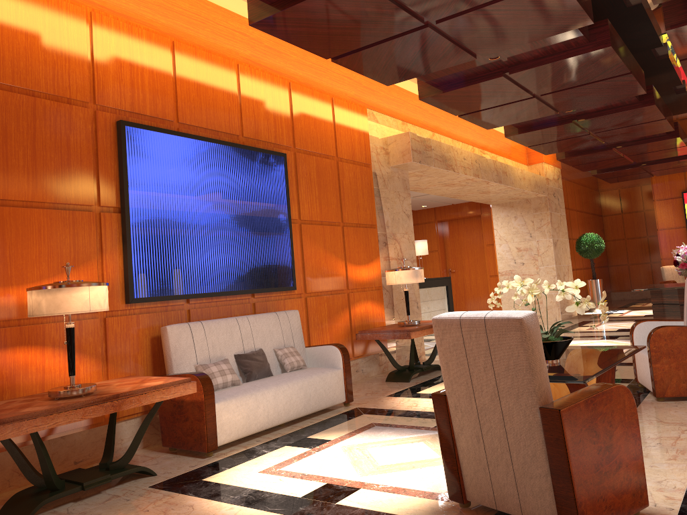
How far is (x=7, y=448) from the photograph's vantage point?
11.4 feet

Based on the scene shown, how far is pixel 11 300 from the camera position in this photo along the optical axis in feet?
12.9

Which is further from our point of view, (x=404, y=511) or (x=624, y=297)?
(x=624, y=297)

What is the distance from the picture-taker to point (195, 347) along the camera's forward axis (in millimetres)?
4745

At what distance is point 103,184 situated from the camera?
4.58 meters

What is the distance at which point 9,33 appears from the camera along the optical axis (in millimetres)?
4122

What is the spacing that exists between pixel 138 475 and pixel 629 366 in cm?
518

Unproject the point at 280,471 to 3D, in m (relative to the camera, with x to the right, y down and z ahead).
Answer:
(-0.40, 1.50, 3.76)

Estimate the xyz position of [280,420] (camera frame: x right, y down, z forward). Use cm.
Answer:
(-51, 150, 480)

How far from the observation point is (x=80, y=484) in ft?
11.4

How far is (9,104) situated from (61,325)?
156 centimetres

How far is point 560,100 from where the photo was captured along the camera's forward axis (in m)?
7.69

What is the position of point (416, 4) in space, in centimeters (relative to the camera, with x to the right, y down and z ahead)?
(58, -180, 467)

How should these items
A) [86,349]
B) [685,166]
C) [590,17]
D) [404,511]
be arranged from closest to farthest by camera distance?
[404,511] → [86,349] → [590,17] → [685,166]

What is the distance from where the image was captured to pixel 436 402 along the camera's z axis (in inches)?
115

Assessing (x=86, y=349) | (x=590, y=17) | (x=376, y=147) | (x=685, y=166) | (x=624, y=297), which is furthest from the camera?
(x=624, y=297)

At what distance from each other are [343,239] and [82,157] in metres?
3.37

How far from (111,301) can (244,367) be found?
1.21 meters

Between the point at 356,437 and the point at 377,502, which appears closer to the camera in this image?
the point at 377,502

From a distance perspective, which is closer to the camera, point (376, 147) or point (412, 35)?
point (412, 35)

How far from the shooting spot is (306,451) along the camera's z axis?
4160 mm

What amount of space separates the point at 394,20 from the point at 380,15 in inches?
6.5

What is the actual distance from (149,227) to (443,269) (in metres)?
12.1
